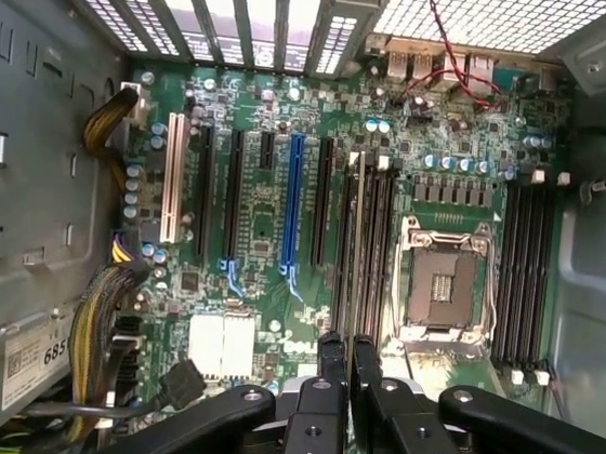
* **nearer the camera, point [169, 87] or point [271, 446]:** point [271, 446]
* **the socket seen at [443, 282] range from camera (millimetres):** 313
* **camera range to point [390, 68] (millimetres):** 290
